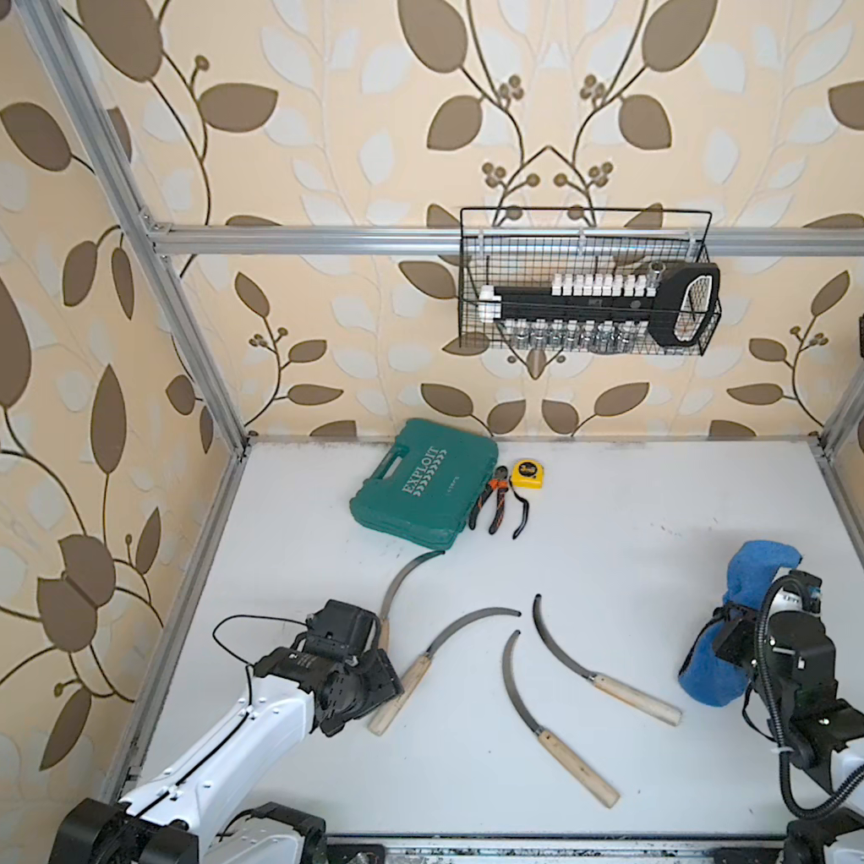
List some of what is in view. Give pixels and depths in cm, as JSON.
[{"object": "black socket bit holder", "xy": [679, 303], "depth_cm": 85.5}, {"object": "black red handled pliers", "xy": [501, 484], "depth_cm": 114.5}, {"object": "green plastic tool case", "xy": [425, 485], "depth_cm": 109.1}, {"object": "yellow black tape measure", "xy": [527, 473], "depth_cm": 115.3}]
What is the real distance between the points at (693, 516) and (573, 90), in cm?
68.5
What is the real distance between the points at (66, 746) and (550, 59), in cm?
106.6
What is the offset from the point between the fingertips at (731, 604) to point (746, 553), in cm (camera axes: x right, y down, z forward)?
1.3, -7.3, -1.8
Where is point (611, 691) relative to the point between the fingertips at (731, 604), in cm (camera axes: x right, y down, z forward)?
-16.3, 13.1, 2.8
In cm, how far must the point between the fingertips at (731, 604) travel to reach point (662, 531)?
24.3
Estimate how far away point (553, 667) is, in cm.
93.4
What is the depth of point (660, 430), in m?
1.255
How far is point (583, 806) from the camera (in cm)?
81.7
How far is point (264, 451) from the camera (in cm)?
123.5
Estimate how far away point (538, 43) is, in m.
0.760
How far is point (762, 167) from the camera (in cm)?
86.8
